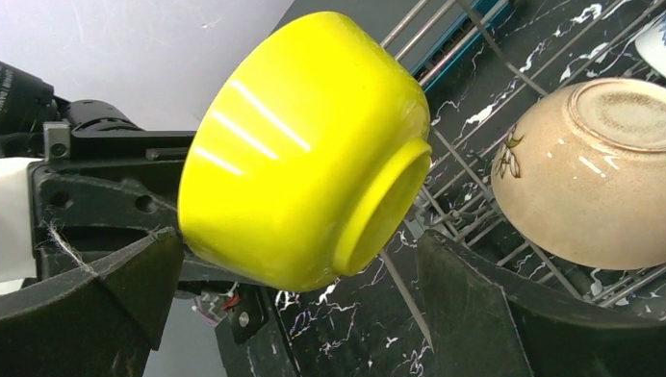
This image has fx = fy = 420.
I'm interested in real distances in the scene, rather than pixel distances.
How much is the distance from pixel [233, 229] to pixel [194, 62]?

627 mm

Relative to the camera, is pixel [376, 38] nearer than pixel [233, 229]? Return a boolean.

False

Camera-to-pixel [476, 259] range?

112 mm

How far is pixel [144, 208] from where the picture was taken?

179 mm

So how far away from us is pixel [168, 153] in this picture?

202 mm

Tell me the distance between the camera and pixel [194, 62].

685 mm

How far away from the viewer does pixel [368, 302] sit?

456 mm

